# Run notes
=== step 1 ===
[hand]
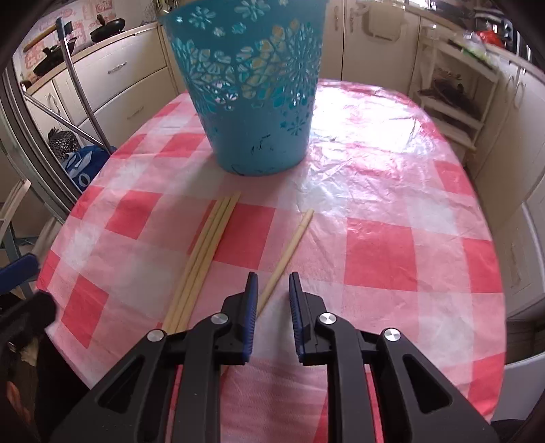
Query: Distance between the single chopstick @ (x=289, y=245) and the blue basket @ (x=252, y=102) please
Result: approx. 10.4cm
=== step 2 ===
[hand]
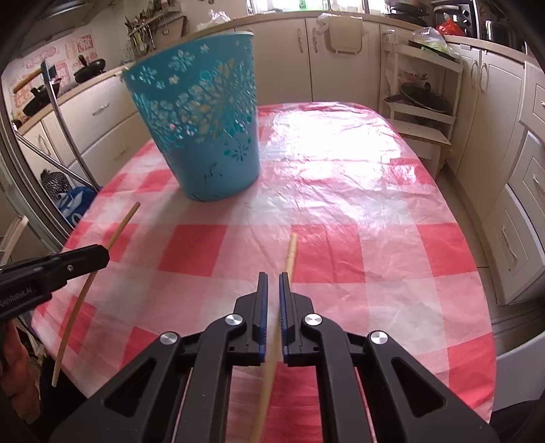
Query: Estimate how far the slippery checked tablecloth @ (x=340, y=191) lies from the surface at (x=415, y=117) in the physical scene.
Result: approx. 91.3cm
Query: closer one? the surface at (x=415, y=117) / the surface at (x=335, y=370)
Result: the surface at (x=335, y=370)
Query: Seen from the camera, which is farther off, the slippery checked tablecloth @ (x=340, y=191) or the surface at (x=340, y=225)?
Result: the slippery checked tablecloth @ (x=340, y=191)
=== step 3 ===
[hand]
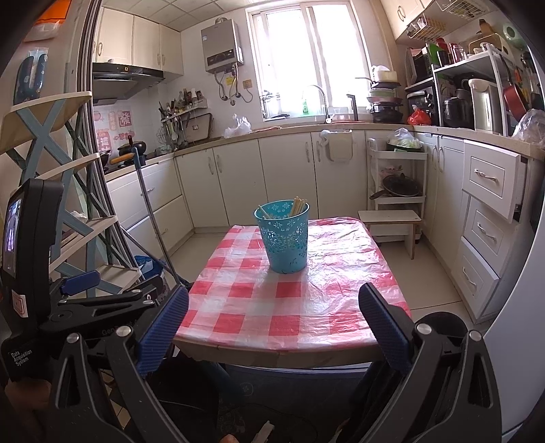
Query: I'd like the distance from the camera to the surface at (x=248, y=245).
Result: approx. 68.5cm
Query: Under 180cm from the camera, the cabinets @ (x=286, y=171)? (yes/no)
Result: yes
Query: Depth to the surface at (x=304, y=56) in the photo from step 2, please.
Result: approx. 78.9cm
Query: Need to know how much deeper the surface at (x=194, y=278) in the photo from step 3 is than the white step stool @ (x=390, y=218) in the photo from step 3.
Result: approx. 21.7cm
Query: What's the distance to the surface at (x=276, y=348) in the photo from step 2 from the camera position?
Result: approx. 11.1cm
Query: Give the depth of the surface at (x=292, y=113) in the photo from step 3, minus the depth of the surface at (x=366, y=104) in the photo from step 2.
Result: 85.8cm
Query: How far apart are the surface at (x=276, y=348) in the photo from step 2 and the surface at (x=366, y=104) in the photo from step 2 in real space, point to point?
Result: approx. 120.0cm
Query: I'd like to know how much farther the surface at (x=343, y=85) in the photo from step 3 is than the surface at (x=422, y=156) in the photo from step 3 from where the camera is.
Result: approx. 57.7cm
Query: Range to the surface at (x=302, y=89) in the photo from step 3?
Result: approx. 163.6cm
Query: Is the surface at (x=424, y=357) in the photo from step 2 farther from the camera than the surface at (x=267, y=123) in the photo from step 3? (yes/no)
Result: no
